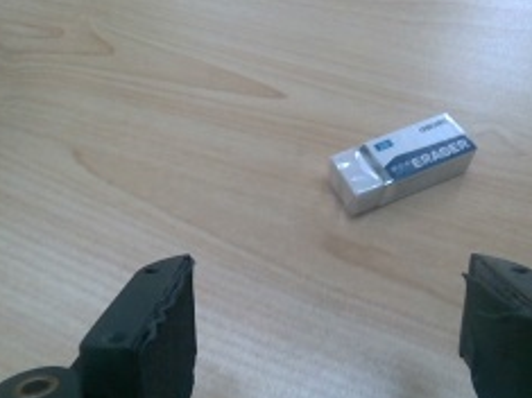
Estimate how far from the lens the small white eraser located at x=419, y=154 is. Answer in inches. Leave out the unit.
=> 5.8
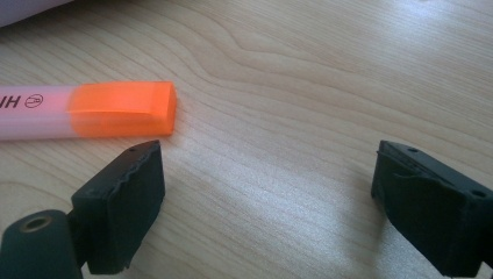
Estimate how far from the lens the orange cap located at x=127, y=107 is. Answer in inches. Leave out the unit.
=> 4.0
